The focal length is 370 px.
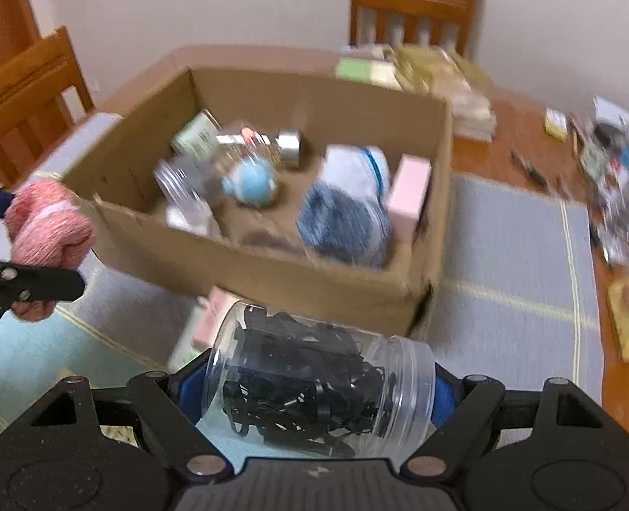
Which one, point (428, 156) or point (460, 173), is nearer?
point (428, 156)

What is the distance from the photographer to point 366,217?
0.966 ft

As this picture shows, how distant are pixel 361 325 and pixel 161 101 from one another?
305mm

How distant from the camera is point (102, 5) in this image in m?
1.189

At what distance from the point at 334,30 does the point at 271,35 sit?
23.5 centimetres

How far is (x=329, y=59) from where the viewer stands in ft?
2.015

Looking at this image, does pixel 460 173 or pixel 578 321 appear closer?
pixel 578 321

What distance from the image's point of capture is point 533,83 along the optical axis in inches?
38.27

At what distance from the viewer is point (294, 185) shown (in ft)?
1.275

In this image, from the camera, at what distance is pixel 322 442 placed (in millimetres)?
106

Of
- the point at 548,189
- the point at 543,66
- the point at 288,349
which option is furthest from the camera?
the point at 543,66

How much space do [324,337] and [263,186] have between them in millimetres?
248

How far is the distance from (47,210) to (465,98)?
0.458 m

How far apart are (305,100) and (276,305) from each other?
0.226m

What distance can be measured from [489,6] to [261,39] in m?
0.792

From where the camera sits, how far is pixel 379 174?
34.6 centimetres

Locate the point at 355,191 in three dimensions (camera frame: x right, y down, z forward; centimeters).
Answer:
(3.7, -5.8, 33.3)

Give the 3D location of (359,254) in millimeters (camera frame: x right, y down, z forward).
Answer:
(35, -1, 291)

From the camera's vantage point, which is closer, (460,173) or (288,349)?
(288,349)

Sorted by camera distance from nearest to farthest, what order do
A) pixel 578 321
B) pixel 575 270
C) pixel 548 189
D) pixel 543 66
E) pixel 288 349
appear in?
pixel 288 349, pixel 578 321, pixel 575 270, pixel 548 189, pixel 543 66

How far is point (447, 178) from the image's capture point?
0.239m

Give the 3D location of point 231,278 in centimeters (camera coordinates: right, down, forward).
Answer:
(-5.4, 1.5, 23.8)

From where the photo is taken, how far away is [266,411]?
0.107m
